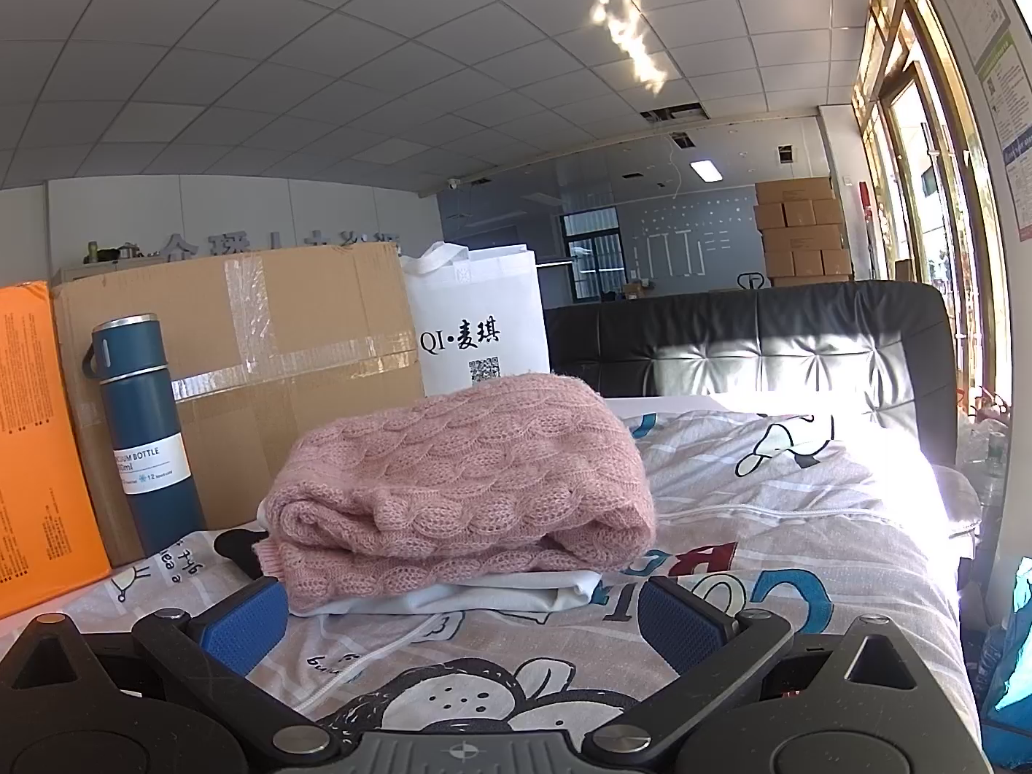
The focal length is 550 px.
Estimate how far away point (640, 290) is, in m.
5.565
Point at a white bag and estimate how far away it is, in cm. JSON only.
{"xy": [481, 323], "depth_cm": 75.7}
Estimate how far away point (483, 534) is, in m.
0.257
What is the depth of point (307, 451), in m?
0.334
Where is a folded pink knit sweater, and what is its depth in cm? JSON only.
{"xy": [464, 491], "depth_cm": 27.4}
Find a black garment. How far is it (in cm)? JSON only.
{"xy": [236, 544], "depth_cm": 34.5}
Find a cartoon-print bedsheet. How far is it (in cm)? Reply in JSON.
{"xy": [769, 519], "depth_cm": 29.5}
